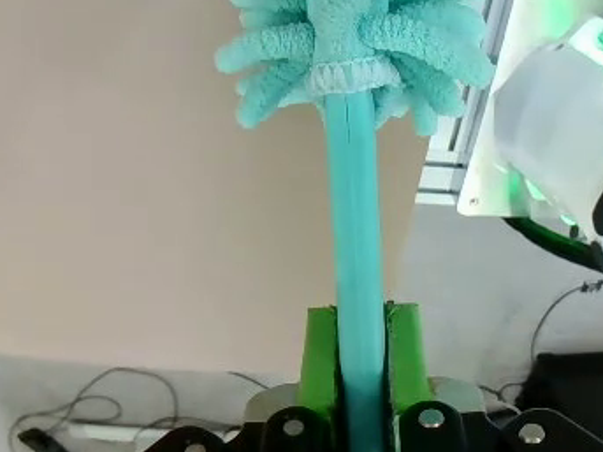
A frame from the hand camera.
What's the range from the camera to the spot at pixel (181, 113) (centimeters)? Return JSON.
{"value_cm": 38.7}
How far is the spot at pixel (466, 152) from where the picture was taken (centimeters)? Return JSON.
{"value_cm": 58.4}
The spot at pixel (588, 368) — depth (centimeters)? Return JSON.
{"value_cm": 182.7}
How far from the camera would you say the spot at pixel (593, 319) is (centimeters)? Return JSON.
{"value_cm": 179.9}
